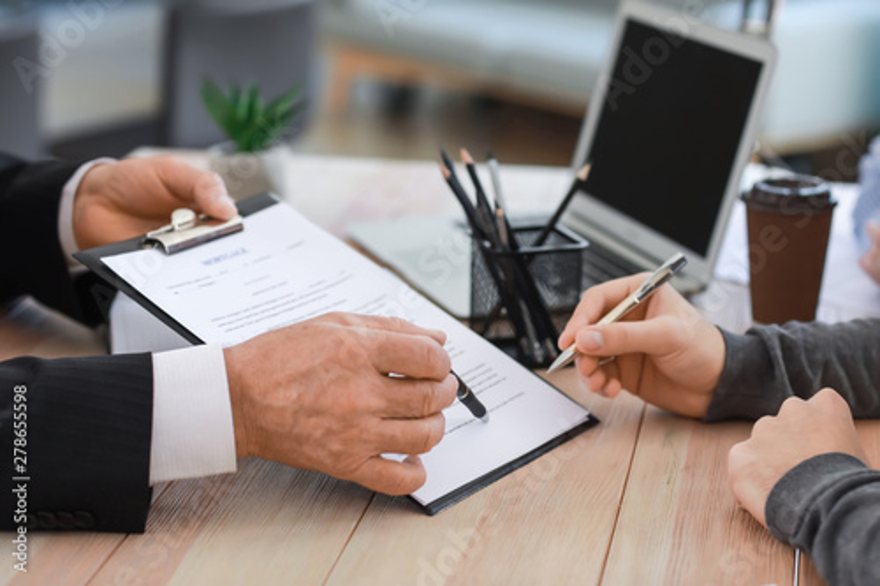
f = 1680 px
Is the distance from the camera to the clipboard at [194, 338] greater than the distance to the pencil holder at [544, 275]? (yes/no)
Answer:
No.
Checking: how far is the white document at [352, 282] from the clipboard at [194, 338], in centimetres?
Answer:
~14.3 cm.
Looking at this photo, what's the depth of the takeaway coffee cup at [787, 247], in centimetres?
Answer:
~124.5 cm.
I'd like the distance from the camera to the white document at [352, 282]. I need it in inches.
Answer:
~44.9 in.
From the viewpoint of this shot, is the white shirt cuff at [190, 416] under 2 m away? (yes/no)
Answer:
Yes.
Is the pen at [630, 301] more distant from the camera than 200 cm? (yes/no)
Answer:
No.
